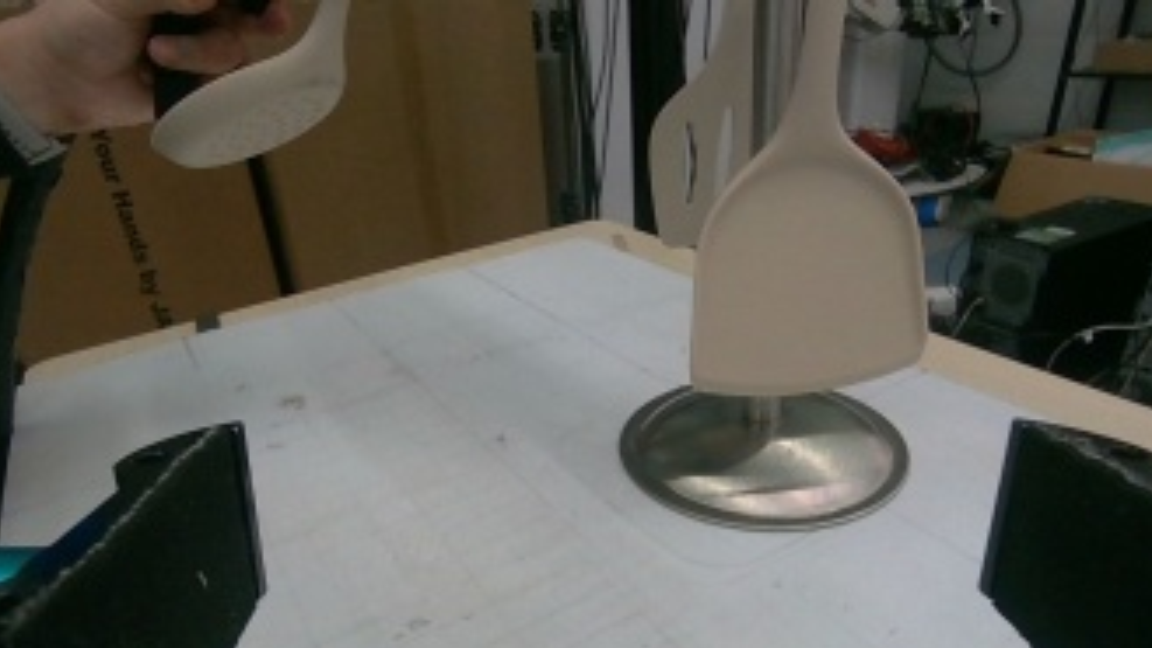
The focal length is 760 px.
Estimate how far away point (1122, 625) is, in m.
0.070
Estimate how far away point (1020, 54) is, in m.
2.886
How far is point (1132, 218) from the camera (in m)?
1.524
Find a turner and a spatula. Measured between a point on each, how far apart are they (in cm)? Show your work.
Turner: at (264, 103), depth ≈ 36.1 cm
Spatula: at (810, 281), depth ≈ 31.0 cm
Difference across the image ≈ 26.0 cm
Depth difference = 36.1 − 31.0 = 5.1 cm
Straight-line distance = √(difference across the image² + depth difference²) = √(26.0² + 5.1²) = 26.5 cm
